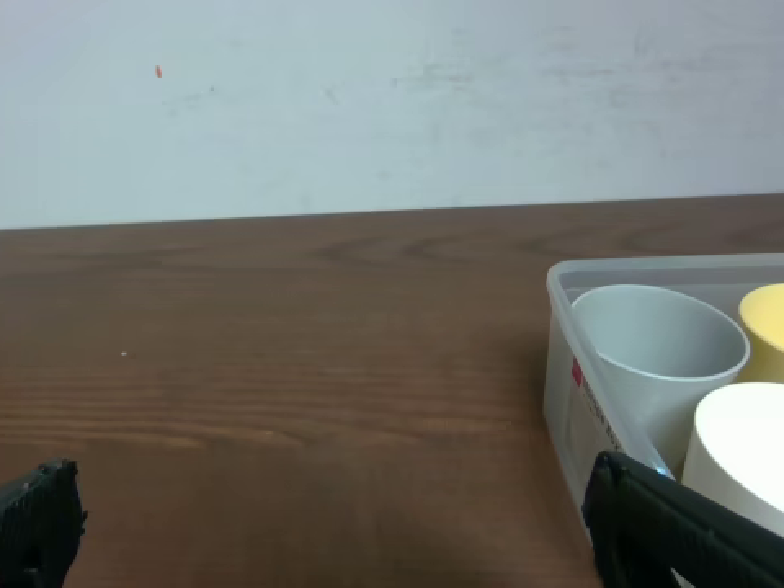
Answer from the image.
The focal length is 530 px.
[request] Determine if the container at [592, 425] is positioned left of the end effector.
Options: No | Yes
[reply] No
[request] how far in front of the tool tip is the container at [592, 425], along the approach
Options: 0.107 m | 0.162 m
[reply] 0.107 m
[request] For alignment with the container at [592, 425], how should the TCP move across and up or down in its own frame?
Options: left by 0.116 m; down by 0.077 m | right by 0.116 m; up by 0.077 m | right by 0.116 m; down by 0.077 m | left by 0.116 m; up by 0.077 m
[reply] right by 0.116 m; down by 0.077 m
